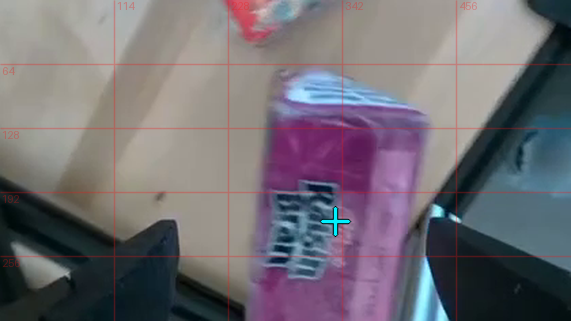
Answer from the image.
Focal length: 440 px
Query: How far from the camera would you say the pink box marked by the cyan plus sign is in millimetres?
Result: 119
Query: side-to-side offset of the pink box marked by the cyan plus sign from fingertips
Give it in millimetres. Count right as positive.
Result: 10
